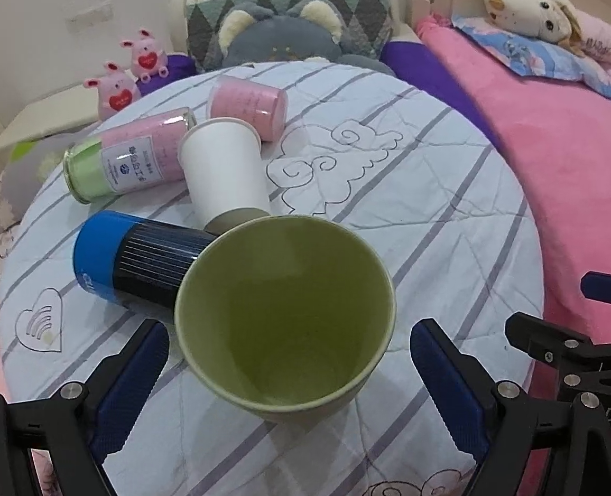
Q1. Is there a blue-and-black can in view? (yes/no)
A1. Yes.

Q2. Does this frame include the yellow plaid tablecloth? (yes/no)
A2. No.

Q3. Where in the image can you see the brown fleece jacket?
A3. I can't see the brown fleece jacket here.

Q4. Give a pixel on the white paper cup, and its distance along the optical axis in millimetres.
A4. (x=223, y=170), 218 millimetres

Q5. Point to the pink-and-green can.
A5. (x=131, y=160)

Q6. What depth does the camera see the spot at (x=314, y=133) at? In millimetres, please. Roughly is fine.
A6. About 321 millimetres.

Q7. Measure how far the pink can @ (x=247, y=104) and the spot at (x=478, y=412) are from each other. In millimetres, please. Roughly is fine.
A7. About 294 millimetres.

